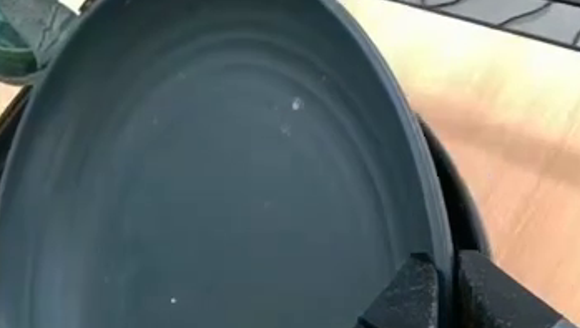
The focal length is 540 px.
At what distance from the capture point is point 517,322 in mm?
70

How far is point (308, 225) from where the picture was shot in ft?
0.47

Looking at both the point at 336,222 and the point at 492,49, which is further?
the point at 492,49

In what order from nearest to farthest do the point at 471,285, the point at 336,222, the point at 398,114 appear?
the point at 471,285, the point at 398,114, the point at 336,222

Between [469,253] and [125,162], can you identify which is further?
[125,162]

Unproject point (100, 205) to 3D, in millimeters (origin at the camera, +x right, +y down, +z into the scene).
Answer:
(-62, 14, 197)

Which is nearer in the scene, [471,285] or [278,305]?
[471,285]

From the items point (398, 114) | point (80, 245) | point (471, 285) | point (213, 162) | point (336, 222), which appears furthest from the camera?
point (80, 245)

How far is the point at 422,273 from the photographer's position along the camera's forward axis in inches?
3.57

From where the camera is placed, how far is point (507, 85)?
20.0cm

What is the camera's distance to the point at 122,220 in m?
0.19

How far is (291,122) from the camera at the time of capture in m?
0.15

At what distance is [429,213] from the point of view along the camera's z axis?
0.334 feet

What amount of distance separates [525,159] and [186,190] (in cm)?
11.6

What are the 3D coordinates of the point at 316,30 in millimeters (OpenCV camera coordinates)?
(7, -33, 139)

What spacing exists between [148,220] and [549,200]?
0.438ft

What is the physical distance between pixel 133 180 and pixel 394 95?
10.6 centimetres

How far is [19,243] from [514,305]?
0.585ft

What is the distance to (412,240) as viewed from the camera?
0.12m

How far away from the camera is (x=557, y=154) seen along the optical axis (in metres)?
0.18

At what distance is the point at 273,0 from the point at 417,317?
0.10 m

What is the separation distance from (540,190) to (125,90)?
14.3 cm

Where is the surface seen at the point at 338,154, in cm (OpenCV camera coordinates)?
(1.3, -0.2, 13.9)
